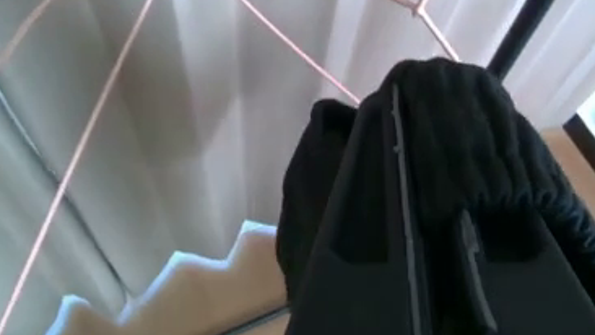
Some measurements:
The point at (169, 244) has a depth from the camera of 1.3 m.
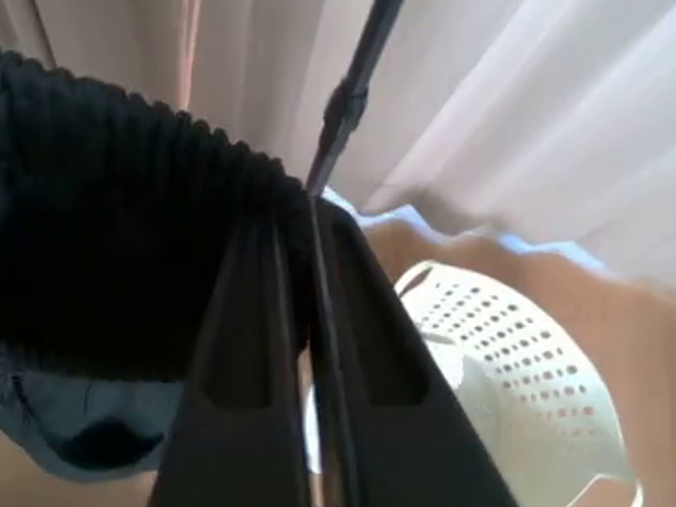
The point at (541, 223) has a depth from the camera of 1.4 m.
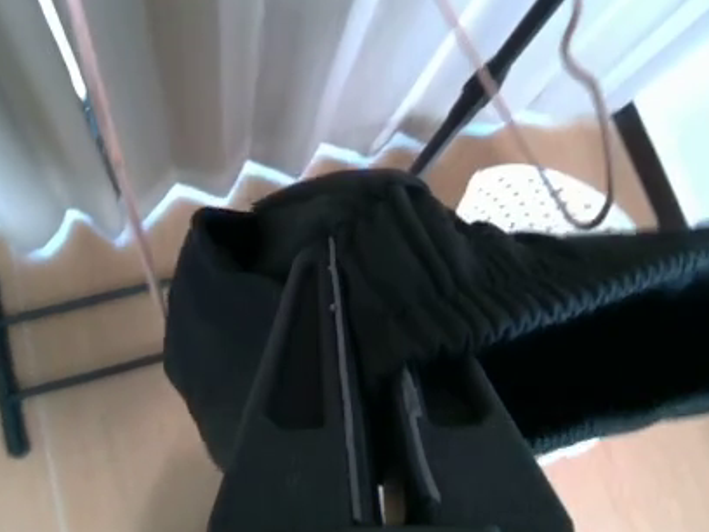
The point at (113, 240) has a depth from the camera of 1.3 m.
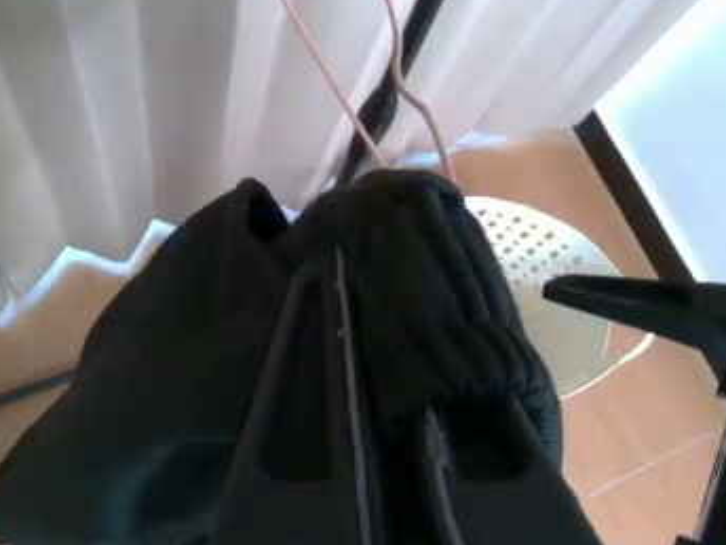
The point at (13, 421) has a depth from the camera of 1.2 m.
